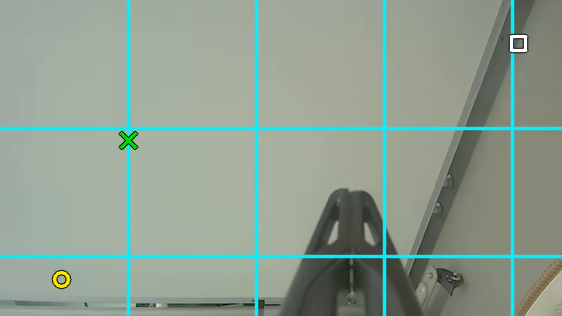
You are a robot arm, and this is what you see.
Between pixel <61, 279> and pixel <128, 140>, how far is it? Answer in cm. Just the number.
45.5
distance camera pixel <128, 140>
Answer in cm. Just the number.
74.6
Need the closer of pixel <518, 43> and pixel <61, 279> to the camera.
pixel <518, 43>
